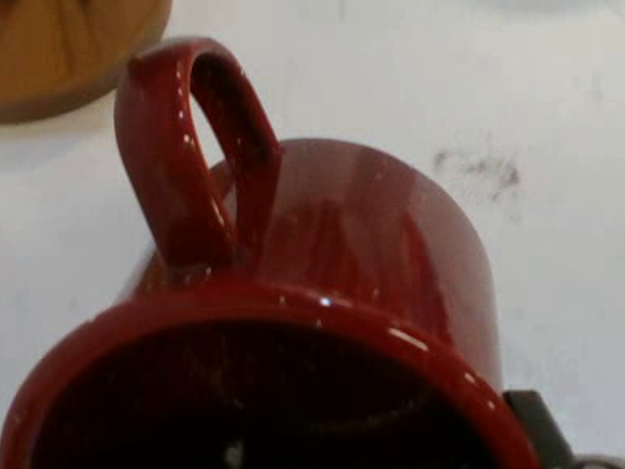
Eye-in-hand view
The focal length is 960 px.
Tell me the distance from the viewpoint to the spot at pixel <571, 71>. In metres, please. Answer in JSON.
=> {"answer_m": 0.410}
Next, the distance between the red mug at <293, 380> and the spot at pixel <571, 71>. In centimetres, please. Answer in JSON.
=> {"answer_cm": 24.9}
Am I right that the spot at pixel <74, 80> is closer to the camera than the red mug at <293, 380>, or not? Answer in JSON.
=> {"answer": false}
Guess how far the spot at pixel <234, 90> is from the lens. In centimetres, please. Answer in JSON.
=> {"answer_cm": 18.0}
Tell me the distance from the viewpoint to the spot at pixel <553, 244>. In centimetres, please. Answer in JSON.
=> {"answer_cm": 37.1}
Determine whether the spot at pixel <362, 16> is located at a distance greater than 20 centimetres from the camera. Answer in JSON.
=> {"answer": true}
